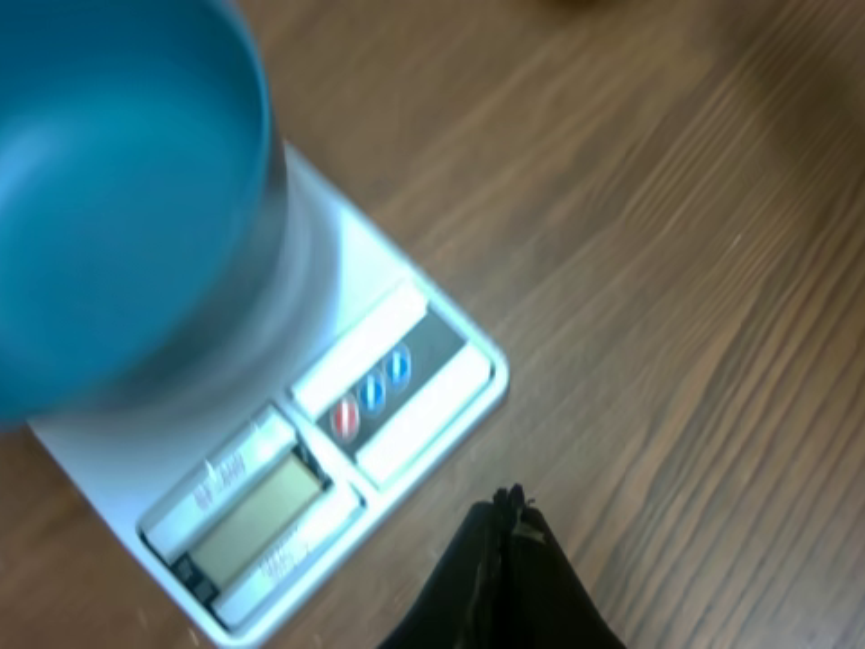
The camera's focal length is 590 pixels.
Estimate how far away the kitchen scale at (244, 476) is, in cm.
22.4
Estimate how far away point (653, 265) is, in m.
0.274
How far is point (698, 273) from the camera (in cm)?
27.3
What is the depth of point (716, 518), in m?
0.242
